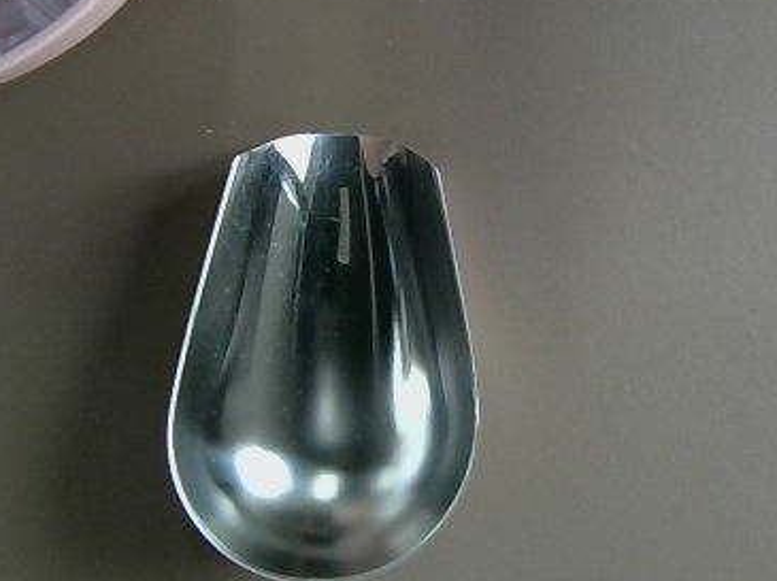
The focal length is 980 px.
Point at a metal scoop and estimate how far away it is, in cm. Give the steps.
Position in the image: (324, 403)
Endpoints: (173, 391), (468, 457)
Span in pixels = √((468 − 173)² + (457 − 391)²) = 302 px
True span ≈ 9.8 cm
Depth = focal length × true span ÷ span in pixels = 980 × 9.8 ÷ 302 = 31.8 cm
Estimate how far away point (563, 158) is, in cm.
36.6
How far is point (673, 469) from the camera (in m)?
0.366
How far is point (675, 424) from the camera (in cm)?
36.7
